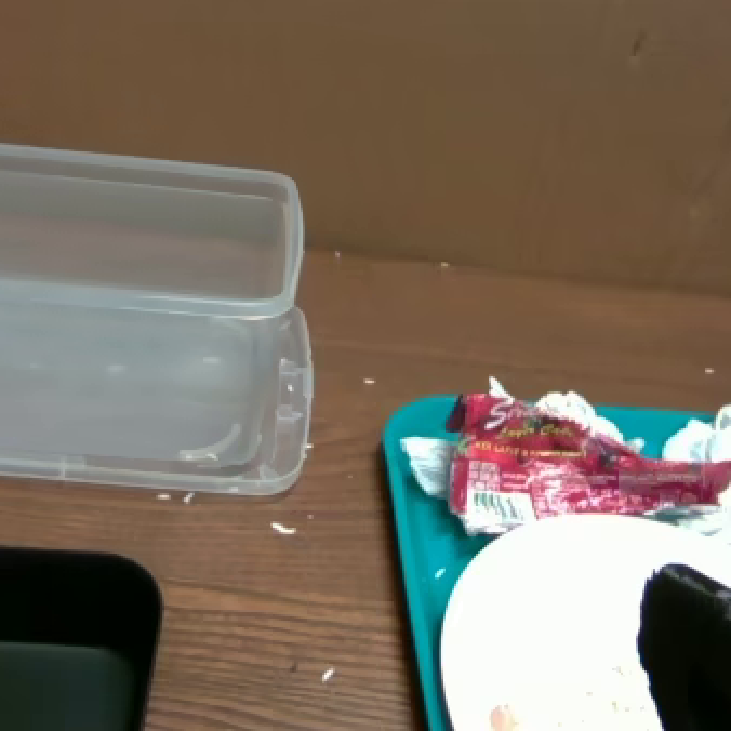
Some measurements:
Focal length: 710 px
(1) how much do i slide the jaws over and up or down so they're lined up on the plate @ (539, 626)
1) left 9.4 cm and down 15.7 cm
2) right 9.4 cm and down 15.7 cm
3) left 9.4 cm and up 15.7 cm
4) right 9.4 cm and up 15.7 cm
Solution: 2
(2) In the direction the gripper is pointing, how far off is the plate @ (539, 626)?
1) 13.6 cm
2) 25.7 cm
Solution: 1
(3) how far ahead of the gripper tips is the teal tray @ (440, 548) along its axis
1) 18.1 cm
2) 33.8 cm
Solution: 1
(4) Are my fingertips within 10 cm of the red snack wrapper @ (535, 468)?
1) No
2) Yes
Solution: 1
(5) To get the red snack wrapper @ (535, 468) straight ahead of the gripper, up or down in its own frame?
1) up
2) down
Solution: 2
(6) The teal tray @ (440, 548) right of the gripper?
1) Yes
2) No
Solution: 1
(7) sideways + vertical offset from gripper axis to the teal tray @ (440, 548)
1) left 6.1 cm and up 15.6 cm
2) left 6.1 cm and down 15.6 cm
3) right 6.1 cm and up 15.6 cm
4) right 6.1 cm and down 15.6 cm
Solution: 4
